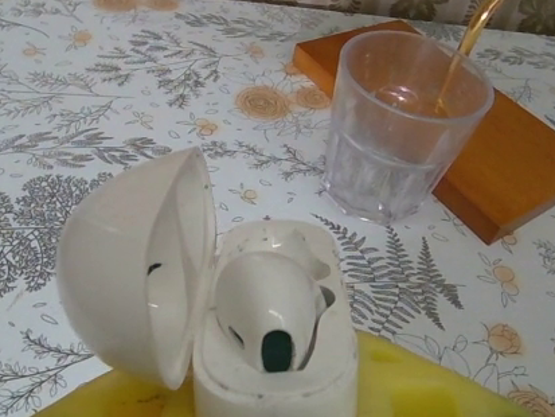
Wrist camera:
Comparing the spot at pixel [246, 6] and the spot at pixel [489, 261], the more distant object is the spot at pixel [246, 6].
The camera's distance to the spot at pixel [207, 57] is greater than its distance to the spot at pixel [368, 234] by 9.9 cm.
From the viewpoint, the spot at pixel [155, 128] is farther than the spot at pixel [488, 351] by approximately 7.5 cm.
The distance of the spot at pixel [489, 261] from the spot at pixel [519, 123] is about 12.9 cm.
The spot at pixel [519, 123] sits 38.6 cm from the camera.
